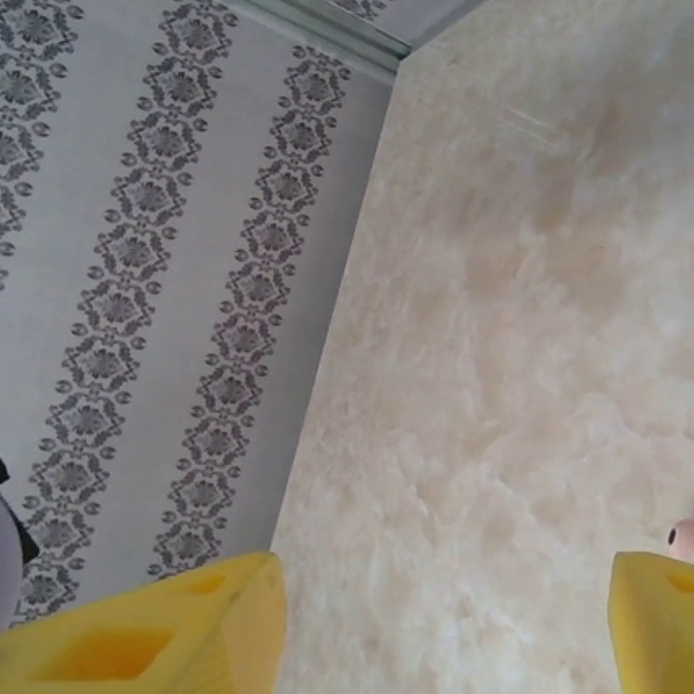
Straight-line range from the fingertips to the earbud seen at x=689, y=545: 17.7 centimeters.
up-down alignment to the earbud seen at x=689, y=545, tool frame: 10.0 centimeters down.
